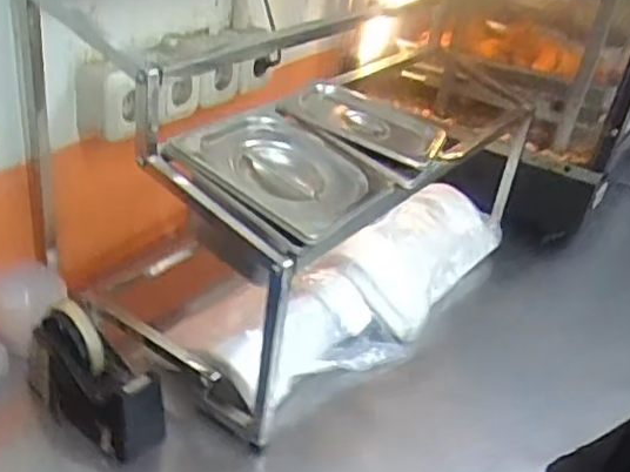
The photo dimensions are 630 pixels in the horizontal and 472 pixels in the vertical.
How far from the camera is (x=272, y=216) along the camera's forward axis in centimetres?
64.0

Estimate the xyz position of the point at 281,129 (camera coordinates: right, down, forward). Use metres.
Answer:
(-0.035, -0.109, 0.750)

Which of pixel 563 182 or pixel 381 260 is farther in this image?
pixel 563 182

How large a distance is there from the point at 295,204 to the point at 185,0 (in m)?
0.34

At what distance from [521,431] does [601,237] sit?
1.882 feet

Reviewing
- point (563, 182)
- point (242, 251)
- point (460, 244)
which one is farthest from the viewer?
point (563, 182)

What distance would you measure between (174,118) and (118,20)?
0.14 metres

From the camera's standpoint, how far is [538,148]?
1.08m

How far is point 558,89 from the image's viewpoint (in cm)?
115.2

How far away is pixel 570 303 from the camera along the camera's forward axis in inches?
41.89

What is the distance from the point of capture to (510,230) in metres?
1.08

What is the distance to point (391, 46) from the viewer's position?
1098mm

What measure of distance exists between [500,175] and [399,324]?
0.33 meters

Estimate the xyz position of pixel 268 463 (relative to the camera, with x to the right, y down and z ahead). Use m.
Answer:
(-0.047, 0.230, 0.725)

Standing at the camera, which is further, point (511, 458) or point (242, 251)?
point (511, 458)

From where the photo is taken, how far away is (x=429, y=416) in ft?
2.70

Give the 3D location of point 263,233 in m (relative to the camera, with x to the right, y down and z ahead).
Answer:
(-0.045, -0.002, 0.628)

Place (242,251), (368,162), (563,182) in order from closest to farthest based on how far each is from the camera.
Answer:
1. (242,251)
2. (368,162)
3. (563,182)

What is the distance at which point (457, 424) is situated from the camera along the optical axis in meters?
0.81

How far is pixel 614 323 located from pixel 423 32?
0.50m

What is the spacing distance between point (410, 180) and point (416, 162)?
0.02 m

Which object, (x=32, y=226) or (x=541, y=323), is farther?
(x=541, y=323)

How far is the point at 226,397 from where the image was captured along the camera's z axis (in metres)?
0.74
